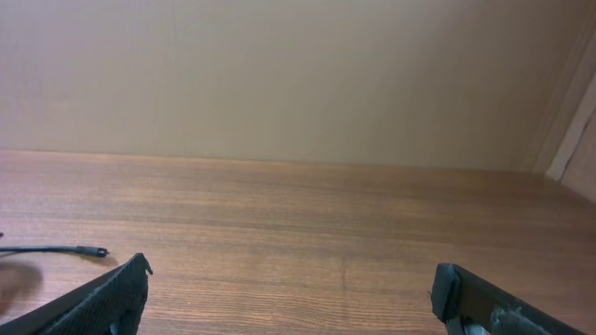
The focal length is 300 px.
(1) I want the one farther from the camera, the spot at pixel (122, 42) or the spot at pixel (66, 255).
Solution: spot at pixel (122, 42)
(2) Depth reading at the spot at pixel (237, 132) (millimeters)? Leave out the unit.
Solution: 608
(3) Which is the more faraway one, the spot at pixel (426, 151) or the spot at pixel (167, 312)?
Solution: spot at pixel (426, 151)
(4) Estimate depth: the spot at pixel (128, 128). (in millimeters) Leave out the unit.
Solution: 606
(5) How far apart are the spot at pixel (128, 128) and the spot at pixel (227, 113) in real space, point to point (millimeters)? Leave out the unit.
Solution: 208
(6) Give me the depth of the spot at pixel (227, 113). (in millimeters) Leave out the unit.
Solution: 591
(7) Quick check: how far is the spot at pixel (426, 151) from the spot at pixel (122, 42) (millimeters)? Leave out the unit.
Solution: 618
